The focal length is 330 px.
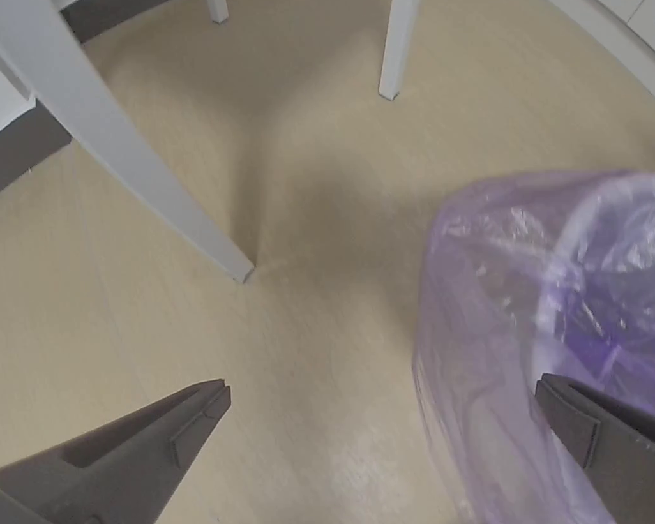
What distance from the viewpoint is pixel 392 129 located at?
1.420ft

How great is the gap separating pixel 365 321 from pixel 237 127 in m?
0.314

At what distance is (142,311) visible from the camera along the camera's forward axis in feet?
1.214

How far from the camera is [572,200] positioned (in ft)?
0.470

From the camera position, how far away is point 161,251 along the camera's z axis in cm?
39.0

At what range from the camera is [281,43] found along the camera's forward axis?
1.606 feet

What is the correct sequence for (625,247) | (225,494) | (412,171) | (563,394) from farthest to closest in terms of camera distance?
(412,171) → (225,494) → (625,247) → (563,394)

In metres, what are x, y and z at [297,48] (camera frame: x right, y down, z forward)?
(-0.059, -0.353, 0.485)

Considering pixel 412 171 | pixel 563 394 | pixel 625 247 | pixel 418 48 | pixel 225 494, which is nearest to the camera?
pixel 563 394

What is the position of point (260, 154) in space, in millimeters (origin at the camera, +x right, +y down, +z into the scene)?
(-91, -141, 425)

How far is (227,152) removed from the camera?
16.81 inches

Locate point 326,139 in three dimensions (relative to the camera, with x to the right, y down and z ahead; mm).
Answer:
(-4, -165, 429)

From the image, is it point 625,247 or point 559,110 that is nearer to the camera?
point 625,247

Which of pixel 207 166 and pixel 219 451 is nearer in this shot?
pixel 219 451

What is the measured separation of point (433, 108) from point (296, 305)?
0.344 meters

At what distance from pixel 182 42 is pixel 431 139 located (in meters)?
0.475

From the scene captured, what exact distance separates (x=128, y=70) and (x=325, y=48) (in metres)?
0.354

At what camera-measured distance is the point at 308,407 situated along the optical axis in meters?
0.338

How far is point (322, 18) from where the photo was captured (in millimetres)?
509

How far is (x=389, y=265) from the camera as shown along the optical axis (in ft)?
1.241

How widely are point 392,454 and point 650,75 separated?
0.873m

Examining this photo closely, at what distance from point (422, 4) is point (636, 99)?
19.83 inches
